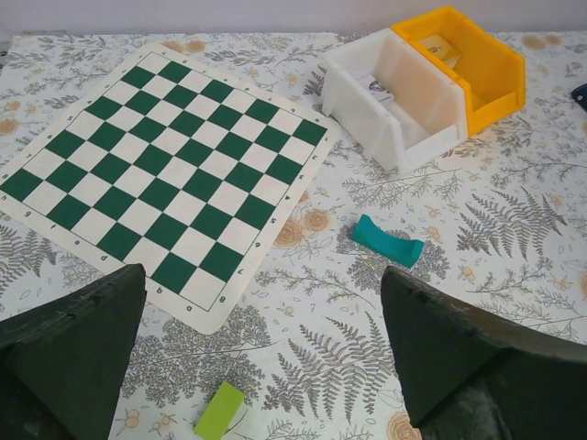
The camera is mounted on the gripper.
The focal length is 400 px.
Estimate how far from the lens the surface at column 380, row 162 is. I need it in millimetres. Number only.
517

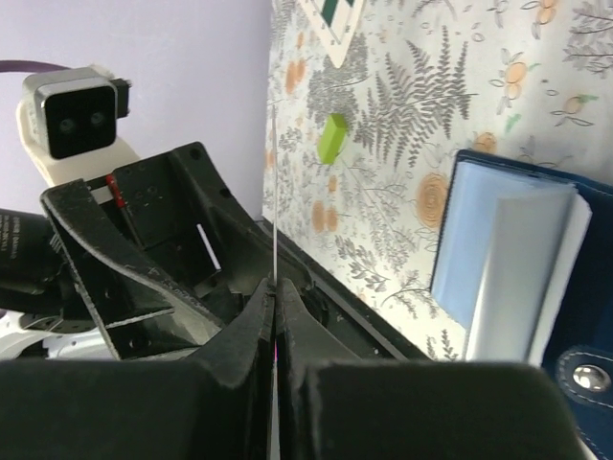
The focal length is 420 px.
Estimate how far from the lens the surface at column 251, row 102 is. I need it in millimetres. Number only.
787

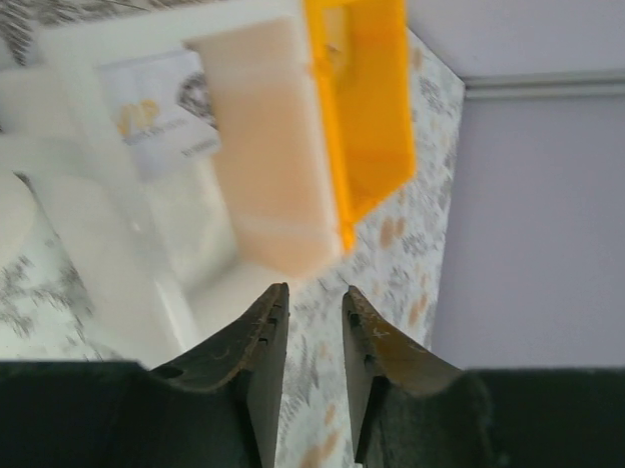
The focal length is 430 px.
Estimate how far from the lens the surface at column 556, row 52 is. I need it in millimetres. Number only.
532

